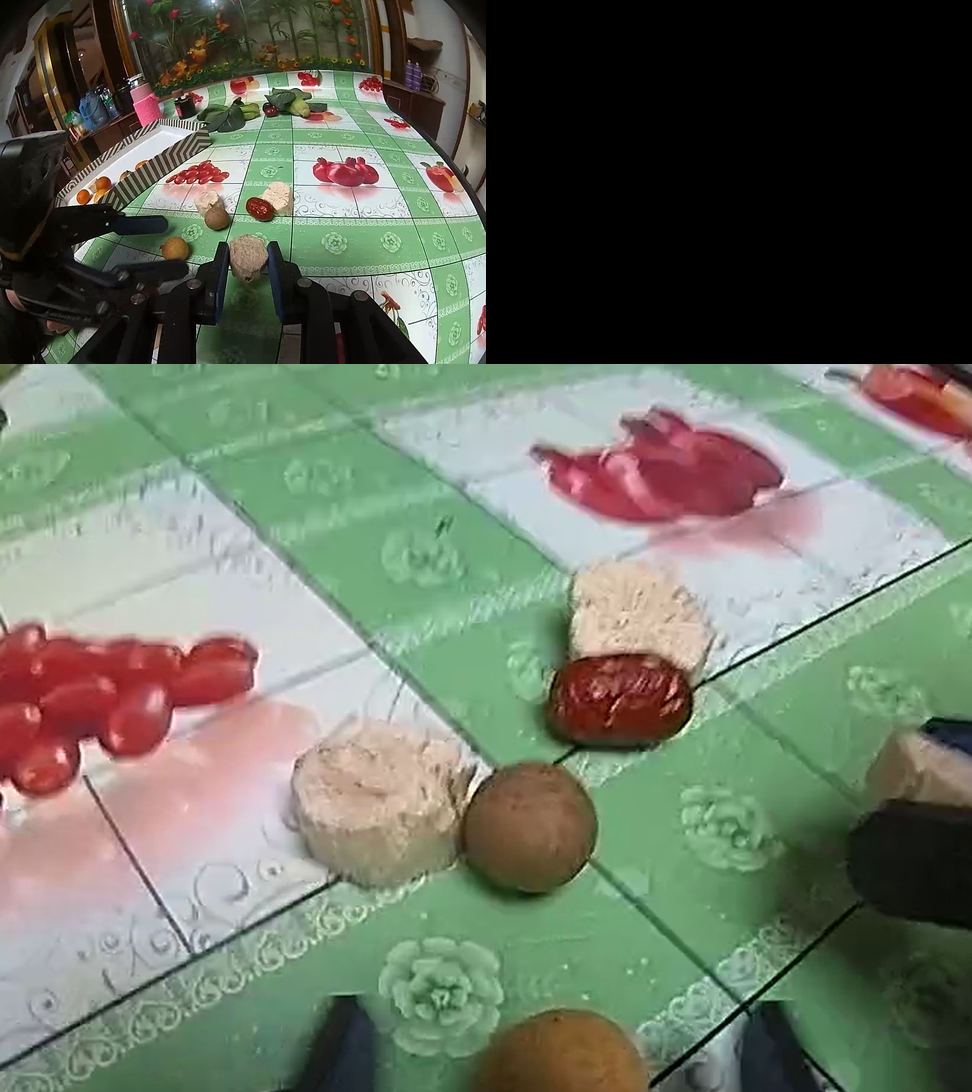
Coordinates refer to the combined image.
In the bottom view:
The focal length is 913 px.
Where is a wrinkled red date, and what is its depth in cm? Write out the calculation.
Pixel: (622, 700)
Edge pixels: (542, 705), (695, 699)
Span in the image = sqrt((695 - 542)**2 + (705 - 699)**2) = 153 px
True span ~ 3.0 cm
Depth = focal length * true span / span in the image = 913 * 3.0 / 153 = 17.9 cm
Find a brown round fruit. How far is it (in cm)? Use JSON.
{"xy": [529, 829], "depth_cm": 14.5}
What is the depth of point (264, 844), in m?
0.155
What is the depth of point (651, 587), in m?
0.193
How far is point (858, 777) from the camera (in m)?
0.192
